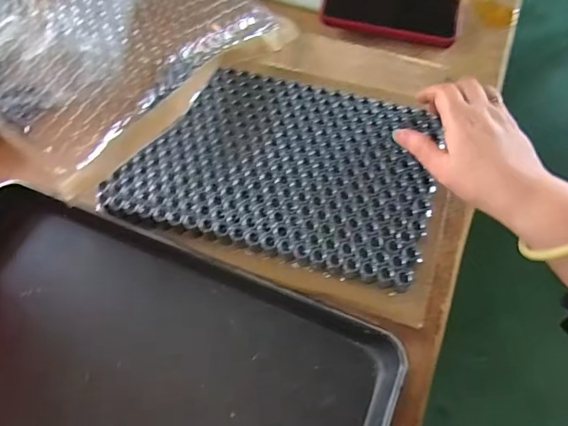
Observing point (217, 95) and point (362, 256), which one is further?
point (217, 95)

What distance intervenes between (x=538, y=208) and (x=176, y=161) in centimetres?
30.7

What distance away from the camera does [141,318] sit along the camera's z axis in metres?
0.37

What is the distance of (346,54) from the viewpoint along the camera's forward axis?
1.626 ft

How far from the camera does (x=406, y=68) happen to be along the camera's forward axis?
47.8cm

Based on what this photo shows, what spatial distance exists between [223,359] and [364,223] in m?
0.16

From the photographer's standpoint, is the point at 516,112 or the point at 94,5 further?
the point at 516,112

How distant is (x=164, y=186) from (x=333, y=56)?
0.25 m

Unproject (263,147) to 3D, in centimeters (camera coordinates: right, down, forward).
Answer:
(-1.9, -6.2, 41.1)

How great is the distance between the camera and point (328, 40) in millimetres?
506

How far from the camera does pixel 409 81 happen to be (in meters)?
0.47

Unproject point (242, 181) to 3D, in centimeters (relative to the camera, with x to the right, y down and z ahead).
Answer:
(-3.8, -2.9, 39.6)

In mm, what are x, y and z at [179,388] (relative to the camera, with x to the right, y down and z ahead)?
(-83, 139, 343)

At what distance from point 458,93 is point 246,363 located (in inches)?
11.25

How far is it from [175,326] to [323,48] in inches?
13.61

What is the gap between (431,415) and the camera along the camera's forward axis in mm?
1024

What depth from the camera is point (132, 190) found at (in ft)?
1.30

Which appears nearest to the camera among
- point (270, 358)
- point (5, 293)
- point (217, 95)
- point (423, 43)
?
point (270, 358)

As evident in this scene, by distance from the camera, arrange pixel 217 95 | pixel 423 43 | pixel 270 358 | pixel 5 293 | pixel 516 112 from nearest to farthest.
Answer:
1. pixel 270 358
2. pixel 5 293
3. pixel 217 95
4. pixel 423 43
5. pixel 516 112

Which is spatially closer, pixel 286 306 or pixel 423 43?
pixel 286 306

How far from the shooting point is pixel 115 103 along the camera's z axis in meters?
0.40

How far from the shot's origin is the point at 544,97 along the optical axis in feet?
5.23

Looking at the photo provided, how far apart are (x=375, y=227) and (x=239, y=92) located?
200mm
